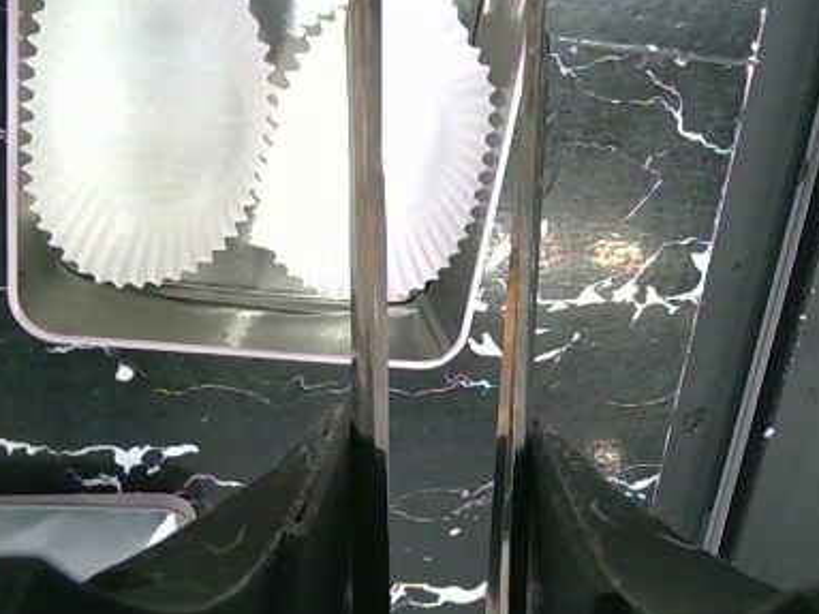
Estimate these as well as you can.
For someone being photographed and looking back at this camera, is the paper cup at (150, 93) on their left or right? Format: JSON
=> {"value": "right"}
Would turning the camera right reduce the error in centring the paper cup at (150, 93)? Format: JSON
=> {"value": "no"}
